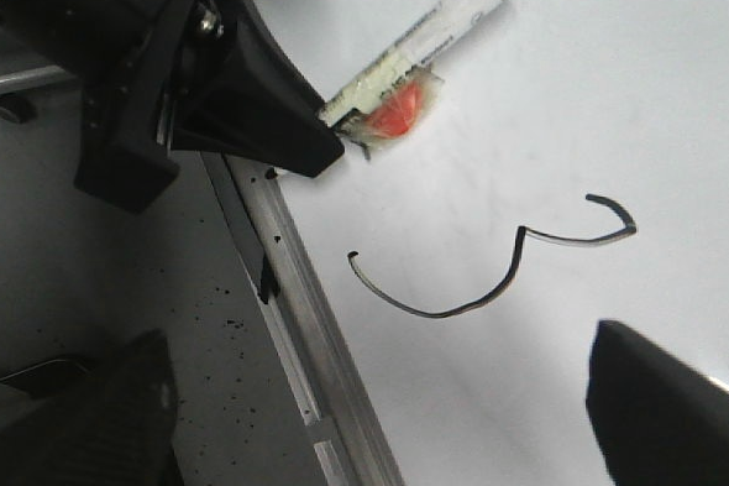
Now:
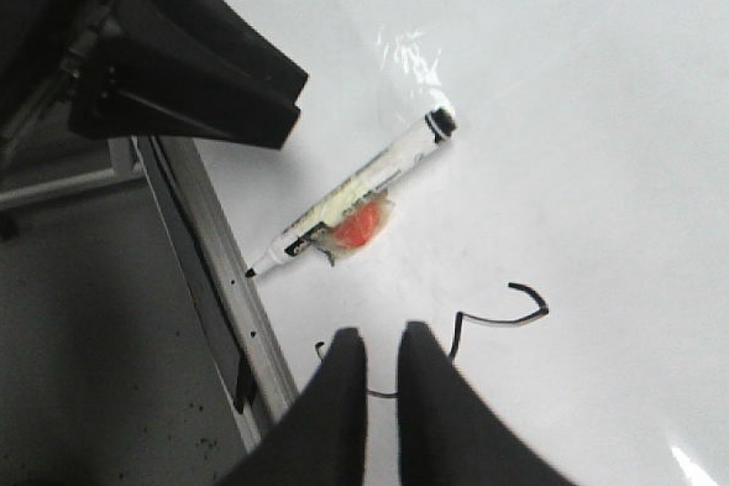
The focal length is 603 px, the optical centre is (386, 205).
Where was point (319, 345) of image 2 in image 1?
[352, 255]
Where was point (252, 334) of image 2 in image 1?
[276, 238]
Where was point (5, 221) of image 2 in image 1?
[21, 104]
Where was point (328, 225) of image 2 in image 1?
[362, 112]
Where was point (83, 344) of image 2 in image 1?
[108, 226]
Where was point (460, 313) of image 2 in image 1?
[522, 227]
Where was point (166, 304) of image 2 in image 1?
[189, 190]
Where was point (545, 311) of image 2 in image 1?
[632, 229]
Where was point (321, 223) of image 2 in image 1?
[354, 109]
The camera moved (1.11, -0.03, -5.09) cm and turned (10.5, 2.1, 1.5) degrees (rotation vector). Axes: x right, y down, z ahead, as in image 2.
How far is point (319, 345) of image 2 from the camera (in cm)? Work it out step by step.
Same point in image 1: (352, 255)
Lens distortion: small
Corrected for the turn = (352, 255) rotated by (-10.5, -2.1, -1.5) degrees = (331, 371)
Shift in y = 371 - 345 = 26 px
Pixels from centre = 371 - 205 = 166 px
Depth = (focal length * move down - pixels from centre * move ahead) / shift = (603 * (-0.03) - 166 * (-5.09)) / 26 = (-18.09 - (-844.94)) / 26 = 826.85 / 26 = 31.8 cm
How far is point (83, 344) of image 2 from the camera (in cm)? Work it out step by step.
Same point in image 1: (108, 226)
Lens distortion: small
Corrected for the turn = (108, 226) rotated by (-10.5, -2.1, -1.5) degrees = (75, 348)
Shift in x = 75 - 83 = -8 px, too small to triangulate
Estimated depth: about 118.1 cm
